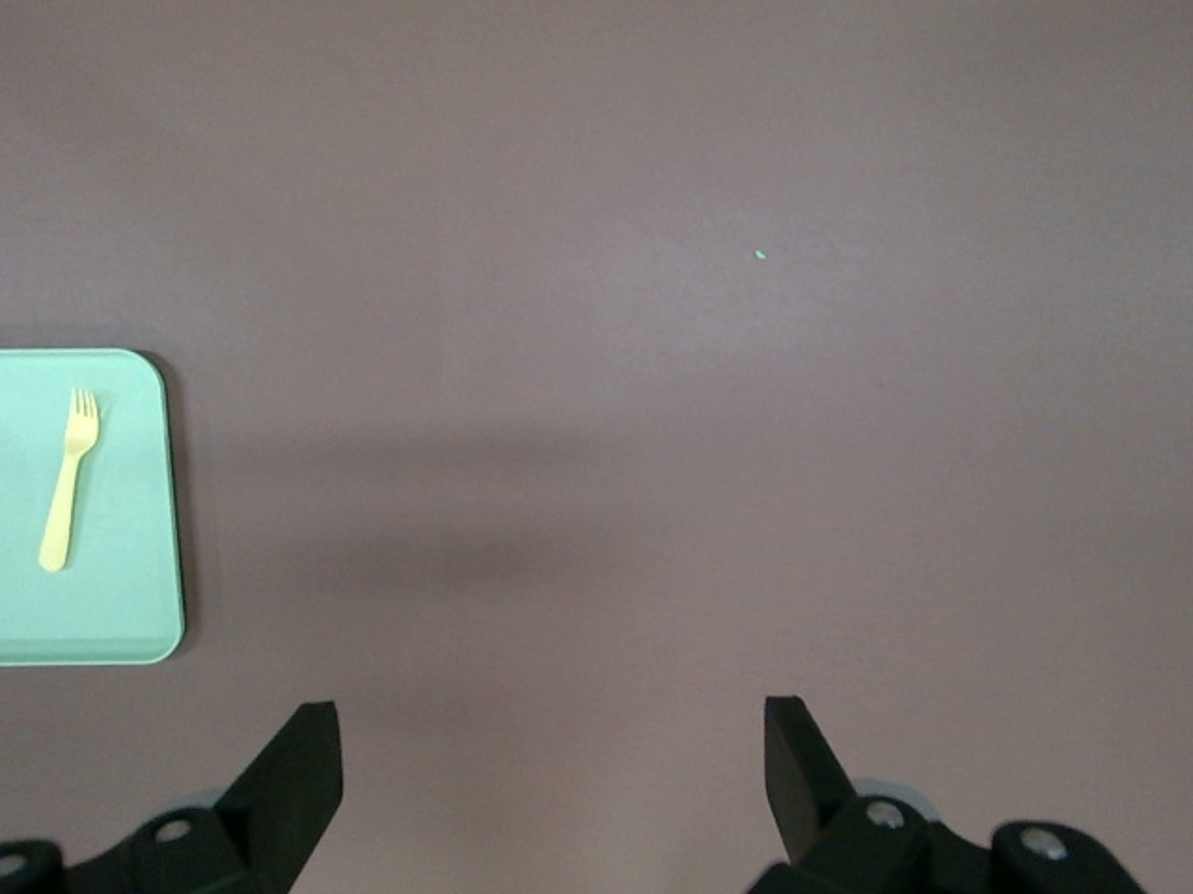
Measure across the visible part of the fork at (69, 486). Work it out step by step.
Actual span ≈ 15.7 cm
Edge pixels: (53, 570), (89, 391)
Apparent span = √((89 − 53)² + (570 − 391)²) = 183 px
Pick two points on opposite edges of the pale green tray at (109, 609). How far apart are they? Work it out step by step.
Actual span ≈ 26.9 cm
Edge pixels: (92, 351), (92, 663)
Apparent span = 663 − 351 = 312 px
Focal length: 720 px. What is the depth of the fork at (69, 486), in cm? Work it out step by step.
Depth = focal length × actual span ÷ apparent span = 720 × 15.7 ÷ 183 = 61.8 cm
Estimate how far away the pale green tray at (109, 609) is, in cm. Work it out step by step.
Depth = focal length × actual span ÷ apparent span = 720 × 26.9 ÷ 312 = 62.1 cm
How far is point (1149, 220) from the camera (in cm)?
56.3
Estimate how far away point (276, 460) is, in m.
0.59
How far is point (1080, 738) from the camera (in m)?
0.62
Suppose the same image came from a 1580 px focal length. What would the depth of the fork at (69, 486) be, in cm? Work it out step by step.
Depth = focal length × actual span ÷ apparent span = 1580 × 15.7 ÷ 183 = 135.6 cm
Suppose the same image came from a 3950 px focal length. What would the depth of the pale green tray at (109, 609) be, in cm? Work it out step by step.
Depth = focal length × actual span ÷ apparent span = 3950 × 26.9 ÷ 312 = 340.6 cm
